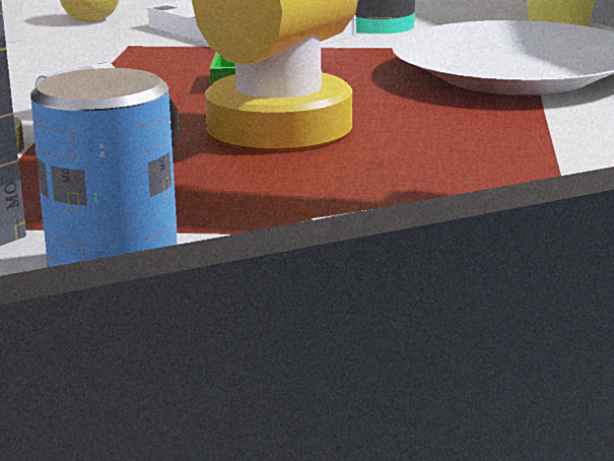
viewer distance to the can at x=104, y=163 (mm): 677
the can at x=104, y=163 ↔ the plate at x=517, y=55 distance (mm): 599
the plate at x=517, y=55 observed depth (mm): 1180
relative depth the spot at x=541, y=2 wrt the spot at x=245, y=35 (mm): 364
